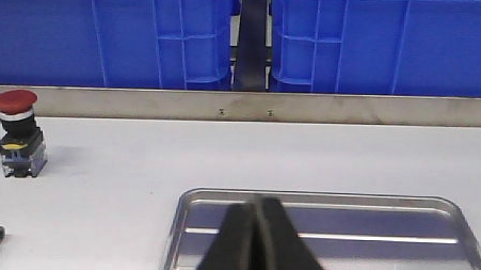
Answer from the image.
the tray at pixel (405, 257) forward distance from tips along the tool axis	9 in
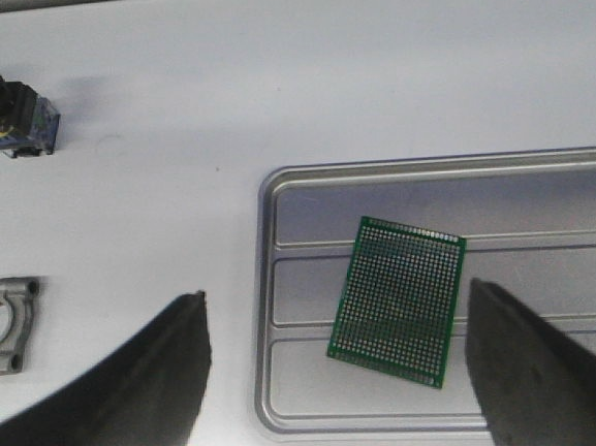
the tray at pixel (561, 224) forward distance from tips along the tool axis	6 in
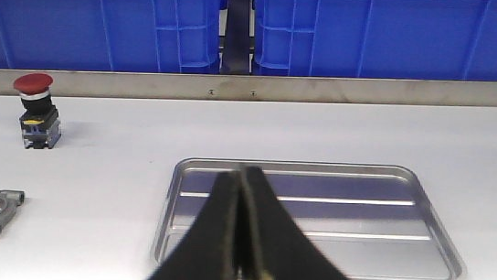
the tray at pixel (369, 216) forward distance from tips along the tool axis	9 in
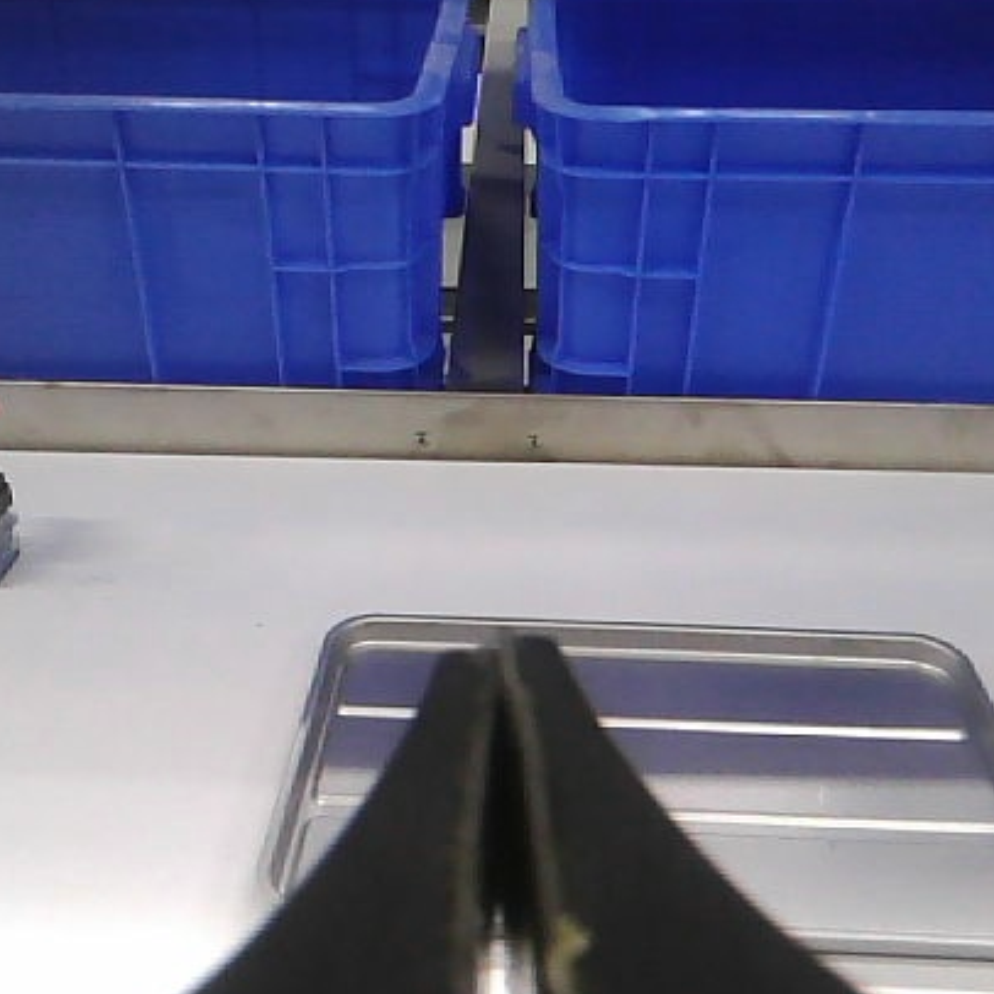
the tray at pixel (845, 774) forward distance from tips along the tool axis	9 in
